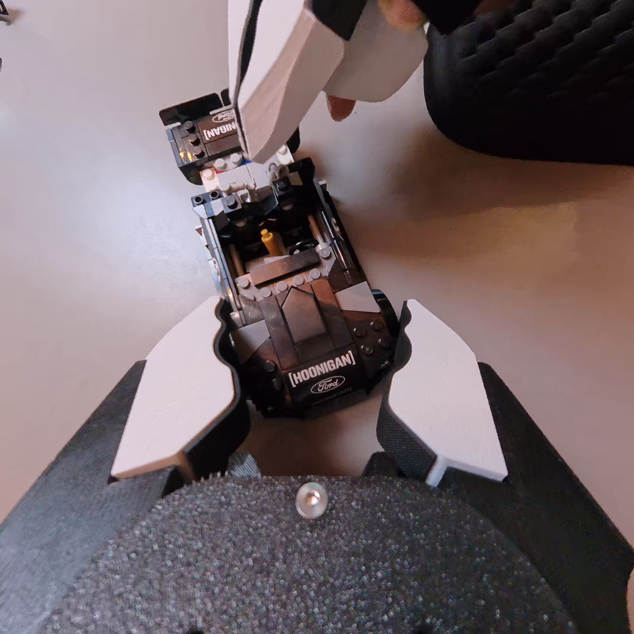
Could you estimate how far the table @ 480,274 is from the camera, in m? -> 0.147 m
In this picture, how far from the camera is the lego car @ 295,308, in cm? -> 11.4 cm
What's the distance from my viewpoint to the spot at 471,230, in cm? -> 15.2 cm
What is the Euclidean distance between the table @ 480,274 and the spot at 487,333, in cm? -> 3.3 cm
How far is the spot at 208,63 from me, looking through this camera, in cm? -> 17.9 cm
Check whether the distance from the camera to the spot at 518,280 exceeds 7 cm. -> Yes
